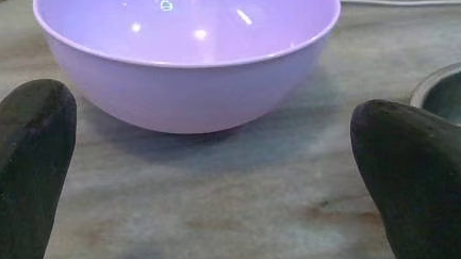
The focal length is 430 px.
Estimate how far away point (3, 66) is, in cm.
26.1
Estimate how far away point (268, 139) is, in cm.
20.7
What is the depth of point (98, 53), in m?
0.15
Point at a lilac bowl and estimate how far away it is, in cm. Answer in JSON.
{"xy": [187, 33], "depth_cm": 24.7}
